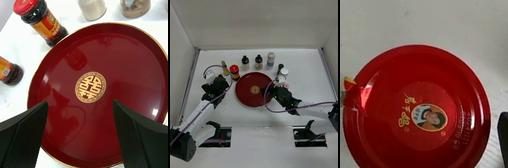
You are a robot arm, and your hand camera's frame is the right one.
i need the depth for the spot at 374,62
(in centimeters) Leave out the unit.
14.7
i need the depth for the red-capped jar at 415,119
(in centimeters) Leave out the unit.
14.6
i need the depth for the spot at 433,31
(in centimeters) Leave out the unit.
29.6
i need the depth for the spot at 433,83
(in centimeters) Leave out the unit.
14.9
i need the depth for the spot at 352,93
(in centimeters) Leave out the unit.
14.3
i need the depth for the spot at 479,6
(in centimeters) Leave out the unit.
30.8
